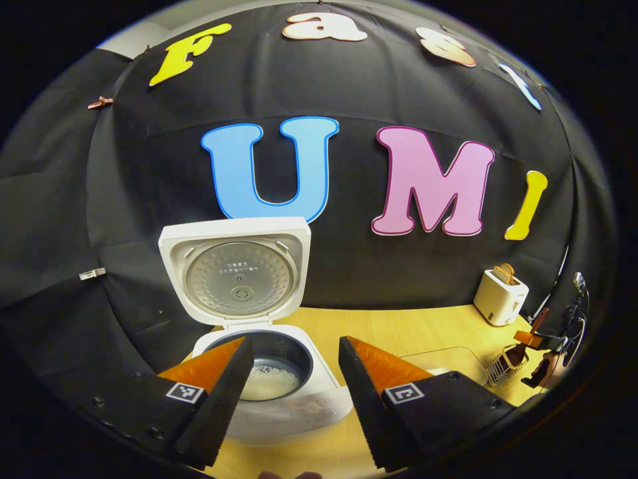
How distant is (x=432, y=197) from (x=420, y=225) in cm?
9.1

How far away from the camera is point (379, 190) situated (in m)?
0.479

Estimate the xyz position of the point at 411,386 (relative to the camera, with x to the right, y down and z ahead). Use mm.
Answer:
(44, 73, 66)

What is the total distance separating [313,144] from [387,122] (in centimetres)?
18.2

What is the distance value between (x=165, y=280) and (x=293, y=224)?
63.1 centimetres

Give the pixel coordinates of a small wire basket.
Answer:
(503, 364)

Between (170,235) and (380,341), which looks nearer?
(170,235)

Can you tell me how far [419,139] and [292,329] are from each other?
0.558 m

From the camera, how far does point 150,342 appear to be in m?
0.544

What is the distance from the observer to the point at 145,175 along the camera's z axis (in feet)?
1.534

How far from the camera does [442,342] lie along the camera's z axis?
1.655 feet

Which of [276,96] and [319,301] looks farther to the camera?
[319,301]

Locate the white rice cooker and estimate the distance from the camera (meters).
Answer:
[271, 392], 0.318 meters

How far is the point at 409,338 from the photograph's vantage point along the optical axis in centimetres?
54.9

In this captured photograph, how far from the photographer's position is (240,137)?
1.405 ft

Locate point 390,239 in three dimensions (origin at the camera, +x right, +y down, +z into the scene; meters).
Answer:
(0.190, -0.002, 0.541)

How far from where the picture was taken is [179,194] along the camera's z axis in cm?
50.0

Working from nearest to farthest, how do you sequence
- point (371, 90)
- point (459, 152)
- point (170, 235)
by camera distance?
point (170, 235)
point (371, 90)
point (459, 152)

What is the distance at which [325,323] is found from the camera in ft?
2.151
